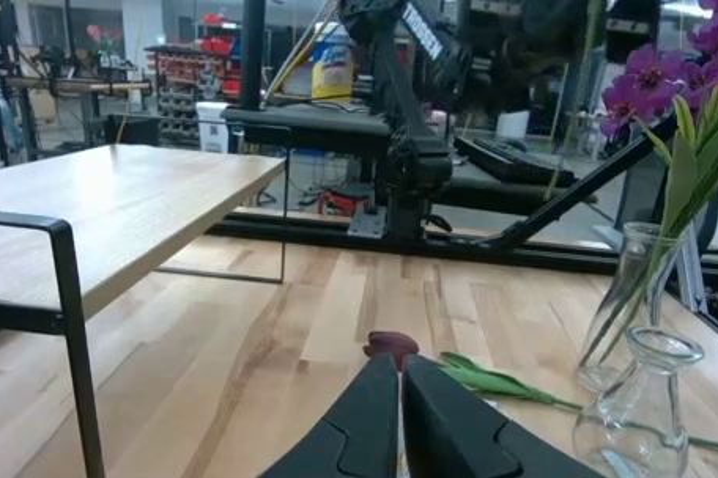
| the leaf near (x=684, y=172) approach depth from the fingertips | 240 mm. |
| shift to point the gripper at the leaf near (x=684, y=172) | 204 mm right and 14 mm up. |
| gripper lateral delta to the bloom near (x=655, y=69) | 192 mm right. |
| the bloom near (x=655, y=69) depth from viewpoint | 340 mm. |
